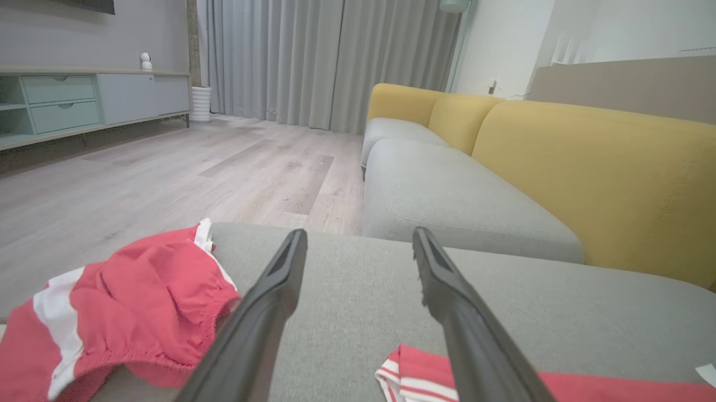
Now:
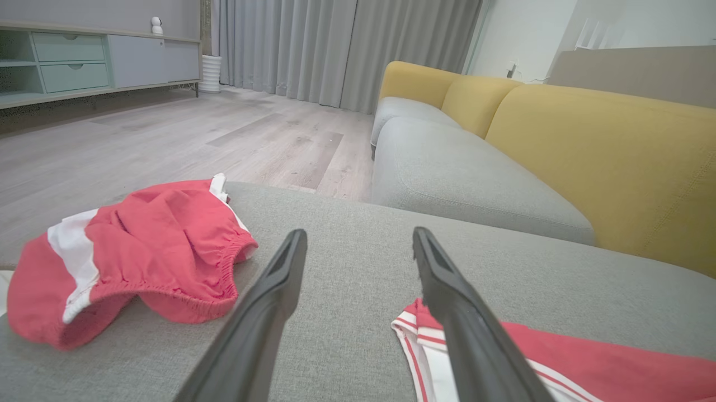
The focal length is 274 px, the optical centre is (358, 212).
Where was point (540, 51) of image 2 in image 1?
[518, 68]
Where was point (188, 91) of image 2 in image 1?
[179, 122]
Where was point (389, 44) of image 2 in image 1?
[374, 67]
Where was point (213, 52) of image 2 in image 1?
[203, 83]
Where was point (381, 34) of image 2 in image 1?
[366, 58]
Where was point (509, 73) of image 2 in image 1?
[490, 90]
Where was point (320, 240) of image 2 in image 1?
[306, 284]
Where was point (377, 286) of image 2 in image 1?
[361, 332]
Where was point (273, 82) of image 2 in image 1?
[263, 109]
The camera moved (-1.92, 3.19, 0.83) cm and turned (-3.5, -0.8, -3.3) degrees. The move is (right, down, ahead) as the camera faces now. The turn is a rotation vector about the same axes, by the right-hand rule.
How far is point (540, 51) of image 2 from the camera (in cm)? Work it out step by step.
In image 1: (518, 68)
Lens distortion: small
Without the rotation = (518, 68) rotated by (3.5, 0.8, 3.3) degrees = (538, 55)
Parallax in y = 55 − 51 = 4 px, too small to triangulate
Depth ≈ 177.8 cm
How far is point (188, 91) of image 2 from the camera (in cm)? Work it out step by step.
In image 1: (179, 122)
Lens distortion: small
Without the rotation = (179, 122) rotated by (3.5, 0.8, 3.3) degrees = (186, 94)
Parallax in y = 94 − 91 = 3 px, too small to triangulate
Depth ≈ 285.5 cm
